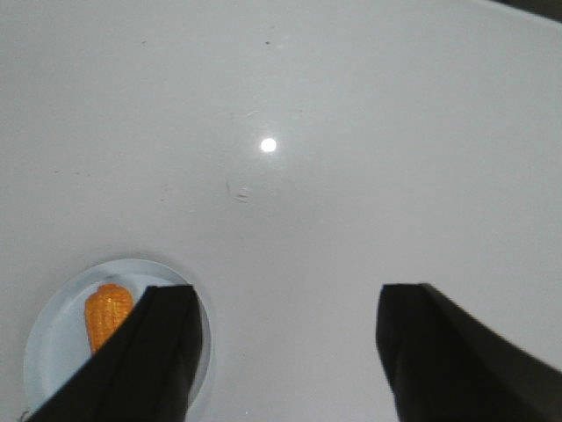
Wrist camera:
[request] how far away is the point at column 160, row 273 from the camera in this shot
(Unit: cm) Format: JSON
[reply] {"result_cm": 46.8}
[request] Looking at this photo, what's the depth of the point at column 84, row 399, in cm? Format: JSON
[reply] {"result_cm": 7.4}
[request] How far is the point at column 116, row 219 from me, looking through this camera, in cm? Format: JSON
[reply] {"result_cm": 48.9}
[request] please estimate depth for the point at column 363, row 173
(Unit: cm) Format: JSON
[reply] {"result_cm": 51.0}
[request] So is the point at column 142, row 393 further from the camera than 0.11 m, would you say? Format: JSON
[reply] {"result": false}
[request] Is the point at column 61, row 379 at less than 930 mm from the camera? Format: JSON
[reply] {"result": true}
